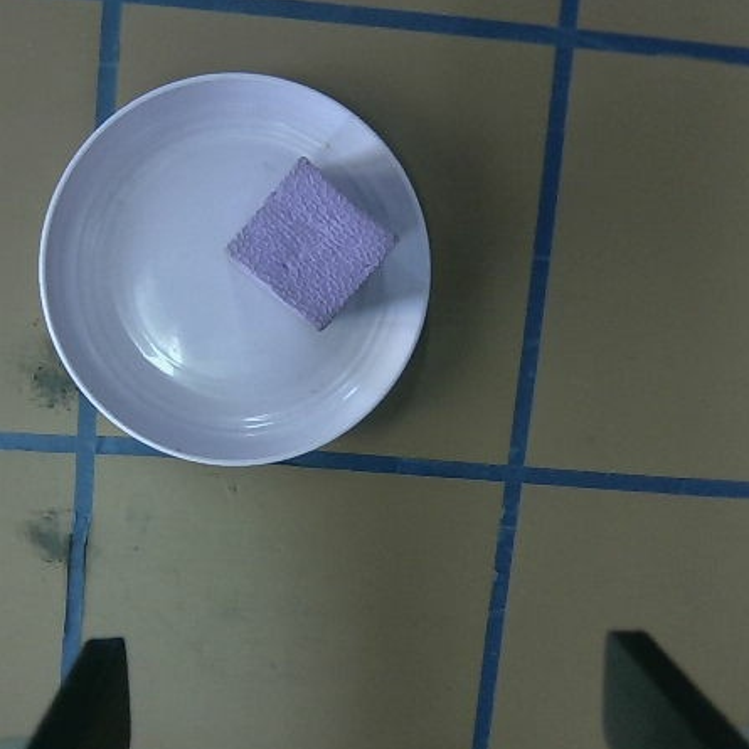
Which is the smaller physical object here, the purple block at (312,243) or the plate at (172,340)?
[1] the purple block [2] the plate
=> [1]
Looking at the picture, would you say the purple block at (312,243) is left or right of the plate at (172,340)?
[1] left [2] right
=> [2]
